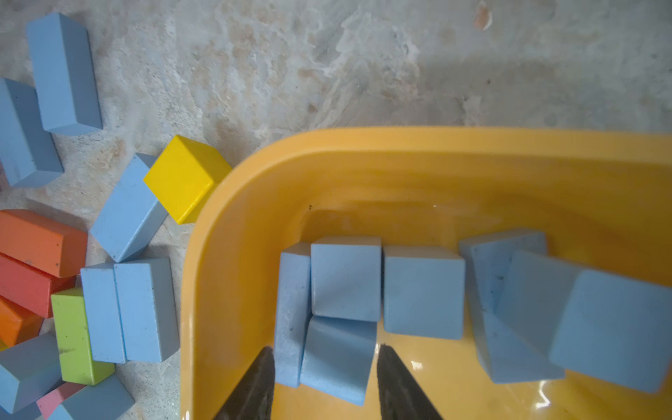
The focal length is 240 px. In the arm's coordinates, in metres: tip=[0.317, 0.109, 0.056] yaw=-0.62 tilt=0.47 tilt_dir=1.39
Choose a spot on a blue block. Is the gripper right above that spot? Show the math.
Blue block: pixel (57, 37)
Spot straight below the gripper: (332, 344)
Offset right in the picture ≈ -0.173 m
Offset up in the picture ≈ 0.151 m
Picture right, in the arm's axes = (cos(yaw), sin(yaw)) = (cos(-0.62), sin(-0.62)) = (0.814, -0.581)
Picture up, in the arm's axes = (-sin(yaw), cos(yaw)) = (0.581, 0.814)
Move = offset right × picture right + offset up × picture up = -0.173 × (0.814, -0.581) + 0.151 × (0.581, 0.814) = (-0.053, 0.223) m
Target = tip + move = (0.317, 0.109) + (-0.053, 0.223) = (0.264, 0.332) m
Distance to move = √((-0.053)² + 0.223²) = 0.229 m
Lined up (within 0.02 m)? 0.229 ≥ 0.02, so no
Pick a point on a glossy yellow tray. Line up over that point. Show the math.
Glossy yellow tray: pixel (360, 190)
Spot straight below the gripper: (332, 344)
Offset right in the picture ≈ 0.009 m
Offset up in the picture ≈ 0.064 m
Picture right, in the arm's axes = (cos(yaw), sin(yaw)) = (cos(-0.62), sin(-0.62)) = (0.814, -0.581)
Picture up, in the arm's axes = (-sin(yaw), cos(yaw)) = (0.581, 0.814)
Move = offset right × picture right + offset up × picture up = 0.009 × (0.814, -0.581) + 0.064 × (0.581, 0.814) = (0.045, 0.047) m
Target = tip + move = (0.317, 0.109) + (0.045, 0.047) = (0.362, 0.156) m
Distance to move = √(0.045² + 0.047²) = 0.065 m
Lined up before moving (within 0.02 m)? 0.065 ≥ 0.02, so no
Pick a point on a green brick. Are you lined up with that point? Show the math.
Green brick: pixel (82, 371)
Spot straight below the gripper: (332, 344)
Offset right in the picture ≈ -0.184 m
Offset up in the picture ≈ -0.052 m
Picture right, in the arm's axes = (cos(yaw), sin(yaw)) = (cos(-0.62), sin(-0.62)) = (0.814, -0.581)
Picture up, in the arm's axes = (-sin(yaw), cos(yaw)) = (0.581, 0.814)
Move = offset right × picture right + offset up × picture up = -0.184 × (0.814, -0.581) + (-0.052) × (0.581, 0.814) = (-0.180, 0.065) m
Target = tip + move = (0.317, 0.109) + (-0.180, 0.065) = (0.137, 0.174) m
Distance to move = √((-0.180)² + 0.065²) = 0.191 m
Lined up (within 0.02 m)? 0.191 ≥ 0.02, so no
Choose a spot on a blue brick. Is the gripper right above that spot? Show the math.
Blue brick: pixel (131, 216)
Spot straight below the gripper: (332, 344)
Offset right in the picture ≈ -0.128 m
Offset up in the picture ≈ 0.050 m
Picture right, in the arm's axes = (cos(yaw), sin(yaw)) = (cos(-0.62), sin(-0.62)) = (0.814, -0.581)
Picture up, in the arm's axes = (-sin(yaw), cos(yaw)) = (0.581, 0.814)
Move = offset right × picture right + offset up × picture up = -0.128 × (0.814, -0.581) + 0.050 × (0.581, 0.814) = (-0.075, 0.115) m
Target = tip + move = (0.317, 0.109) + (-0.075, 0.115) = (0.242, 0.224) m
Distance to move = √((-0.075)² + 0.115²) = 0.137 m
Lined up (within 0.02 m)? 0.137 ≥ 0.02, so no
